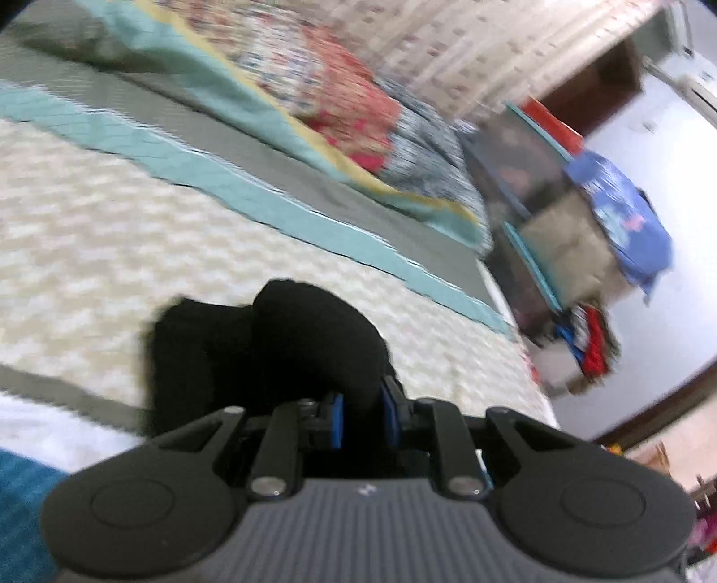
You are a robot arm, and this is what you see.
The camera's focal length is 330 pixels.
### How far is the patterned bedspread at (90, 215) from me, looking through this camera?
22.1 cm.

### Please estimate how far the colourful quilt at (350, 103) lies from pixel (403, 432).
66.6 cm.

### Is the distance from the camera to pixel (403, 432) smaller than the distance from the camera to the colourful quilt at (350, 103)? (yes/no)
Yes.

